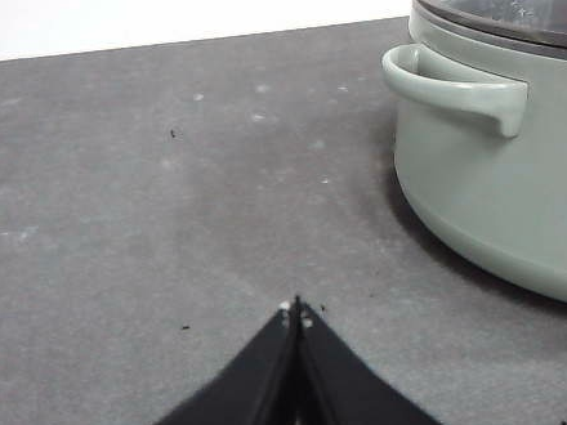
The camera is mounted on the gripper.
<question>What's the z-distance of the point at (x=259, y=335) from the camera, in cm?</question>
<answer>About 11.4 cm.</answer>
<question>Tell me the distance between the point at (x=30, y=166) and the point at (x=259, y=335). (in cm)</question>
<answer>About 41.6 cm.</answer>
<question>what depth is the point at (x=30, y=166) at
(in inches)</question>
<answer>About 18.7 in.</answer>
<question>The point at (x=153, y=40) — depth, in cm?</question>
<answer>About 74.6 cm.</answer>
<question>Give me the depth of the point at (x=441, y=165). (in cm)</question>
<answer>About 29.6 cm.</answer>
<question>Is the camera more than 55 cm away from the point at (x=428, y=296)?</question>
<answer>No.</answer>
